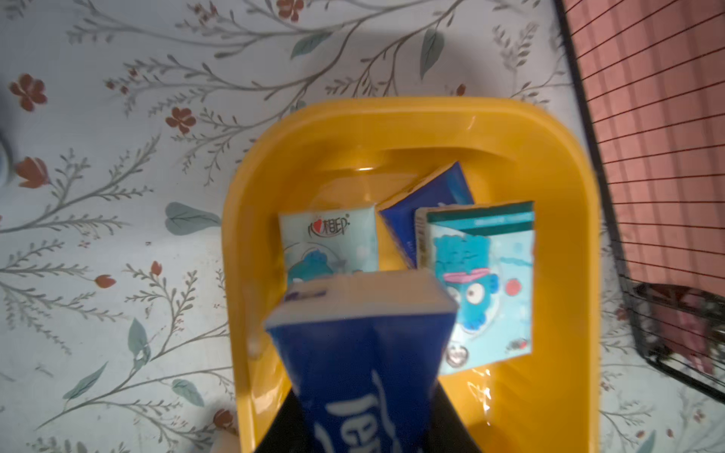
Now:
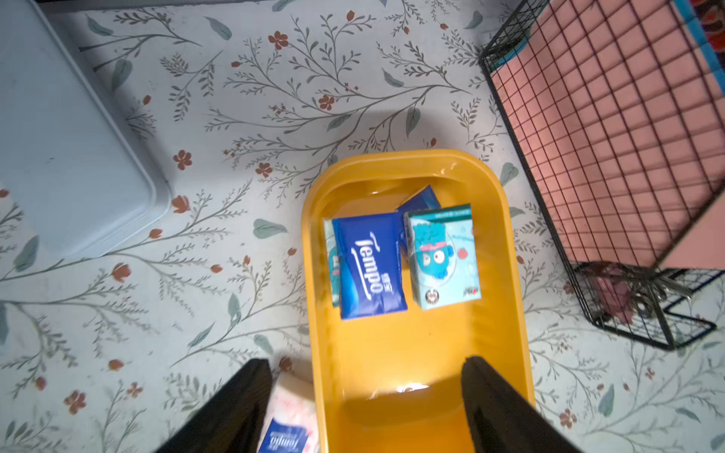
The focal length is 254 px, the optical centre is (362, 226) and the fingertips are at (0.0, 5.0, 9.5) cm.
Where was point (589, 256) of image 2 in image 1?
[658, 276]
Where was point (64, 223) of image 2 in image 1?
out of view
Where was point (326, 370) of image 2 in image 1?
out of view
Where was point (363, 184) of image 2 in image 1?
[346, 154]
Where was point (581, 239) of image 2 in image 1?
[653, 254]
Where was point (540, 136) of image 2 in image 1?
[636, 90]
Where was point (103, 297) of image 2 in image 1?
out of view
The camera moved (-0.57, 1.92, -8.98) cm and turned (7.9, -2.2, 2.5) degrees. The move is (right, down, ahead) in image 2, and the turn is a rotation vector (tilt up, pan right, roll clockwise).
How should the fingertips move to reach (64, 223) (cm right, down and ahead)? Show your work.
Same point in image 1: out of view, so can't triangulate
Estimated depth ≈ 19.7 cm
Right of the camera = (x − centre x) × depth ÷ focal length = (64 − 362) × 19.7 ÷ 254 = -23.1 cm
Down from the camera = (y − centre y) × depth ÷ focal length = (223 − 226) × 19.7 ÷ 254 = -0.2 cm
From the fingertips = (right, down, depth) − fingertips = (-23.1, -0.2, 19.7) − (0.0, 5.0, 9.5) = (-23.1, -5.2, 10.2) cm
Between the fingers? no
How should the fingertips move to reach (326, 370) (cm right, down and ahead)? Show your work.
Same point in image 1: out of view, so can't triangulate
Estimated depth ≈ 19.6 cm
Right of the camera ≈ -2.7 cm
Down from the camera ≈ 10.4 cm
From the fingertips = (right, down, depth) − fingertips = (-2.7, 10.4, 19.6) − (0.0, 5.0, 9.5) = (-2.7, 5.4, 10.1) cm
Between the fingers? no
